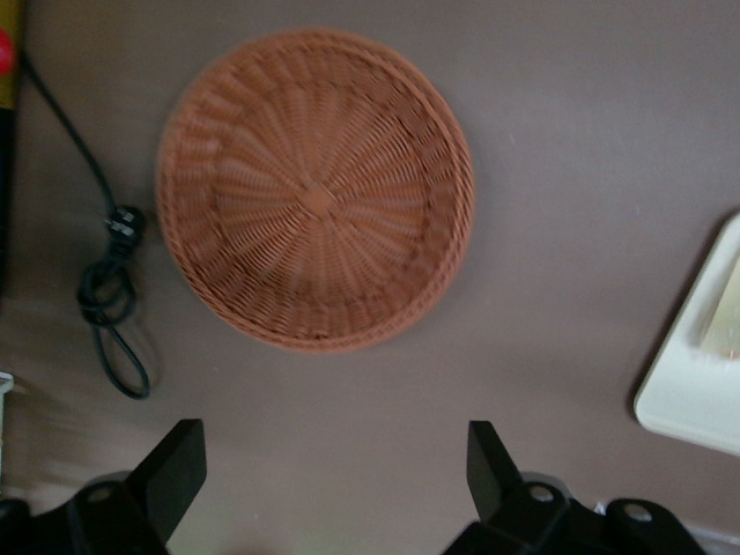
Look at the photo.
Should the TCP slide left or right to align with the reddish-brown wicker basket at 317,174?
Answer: left
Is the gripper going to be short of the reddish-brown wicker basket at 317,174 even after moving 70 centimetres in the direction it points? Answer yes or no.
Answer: no
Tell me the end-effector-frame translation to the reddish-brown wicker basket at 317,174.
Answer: left: 4.1 centimetres; up: 11.2 centimetres; forward: 30.4 centimetres
